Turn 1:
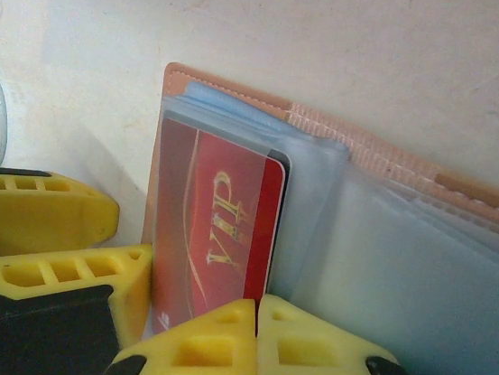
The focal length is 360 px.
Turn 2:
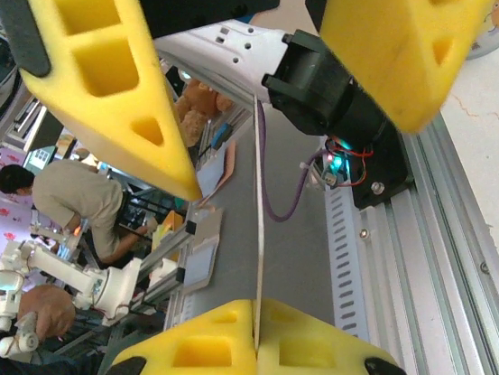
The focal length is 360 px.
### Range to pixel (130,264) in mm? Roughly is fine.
959

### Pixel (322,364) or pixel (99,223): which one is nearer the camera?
pixel (322,364)

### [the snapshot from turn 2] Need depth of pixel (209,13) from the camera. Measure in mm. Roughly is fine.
130

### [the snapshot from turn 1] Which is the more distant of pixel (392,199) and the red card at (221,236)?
red card at (221,236)

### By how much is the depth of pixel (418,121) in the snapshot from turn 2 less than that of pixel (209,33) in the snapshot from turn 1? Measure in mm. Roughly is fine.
33

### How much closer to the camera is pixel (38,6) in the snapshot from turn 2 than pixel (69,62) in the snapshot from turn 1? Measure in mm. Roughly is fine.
125

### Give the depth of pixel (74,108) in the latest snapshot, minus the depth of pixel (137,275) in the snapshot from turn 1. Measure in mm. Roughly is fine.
-55

